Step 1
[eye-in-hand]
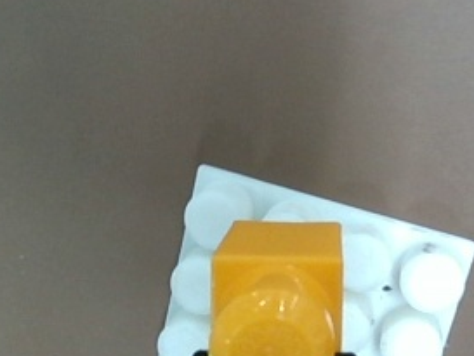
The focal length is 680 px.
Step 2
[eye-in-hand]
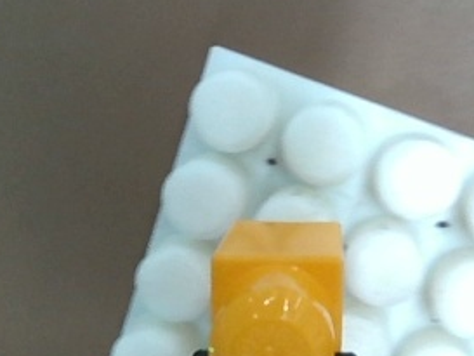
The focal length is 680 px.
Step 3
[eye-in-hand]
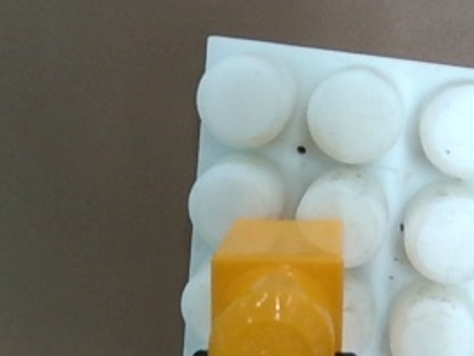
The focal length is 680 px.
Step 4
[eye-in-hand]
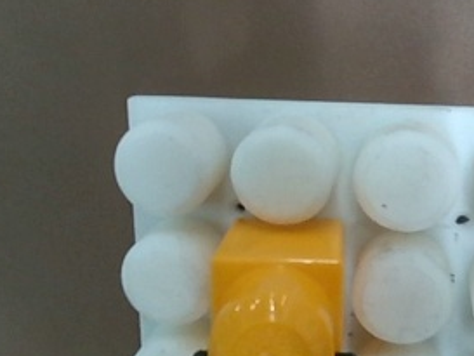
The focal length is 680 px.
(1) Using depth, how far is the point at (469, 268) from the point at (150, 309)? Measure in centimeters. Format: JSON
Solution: {"answer_cm": 8.8}
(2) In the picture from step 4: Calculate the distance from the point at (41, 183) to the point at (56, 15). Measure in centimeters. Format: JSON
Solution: {"answer_cm": 5.2}
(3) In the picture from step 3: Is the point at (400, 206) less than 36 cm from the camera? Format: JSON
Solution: {"answer": true}
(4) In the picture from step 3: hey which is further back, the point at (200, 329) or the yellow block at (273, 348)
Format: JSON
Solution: {"answer": "point at (200, 329)"}
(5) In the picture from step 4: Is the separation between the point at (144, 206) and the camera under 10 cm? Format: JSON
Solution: {"answer": false}
